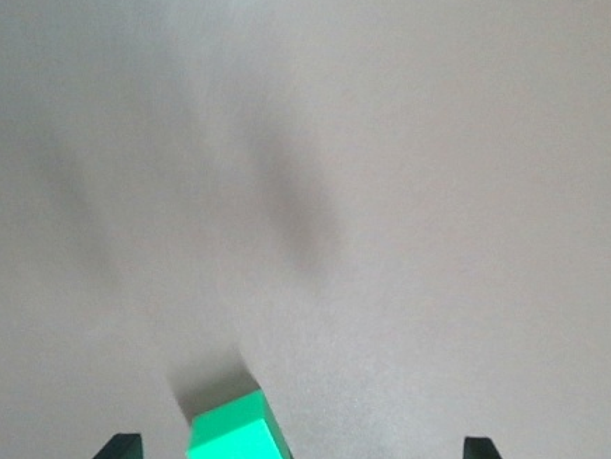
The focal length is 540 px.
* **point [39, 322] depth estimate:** 256mm
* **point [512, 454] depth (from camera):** 276mm
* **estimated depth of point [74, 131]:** 255mm
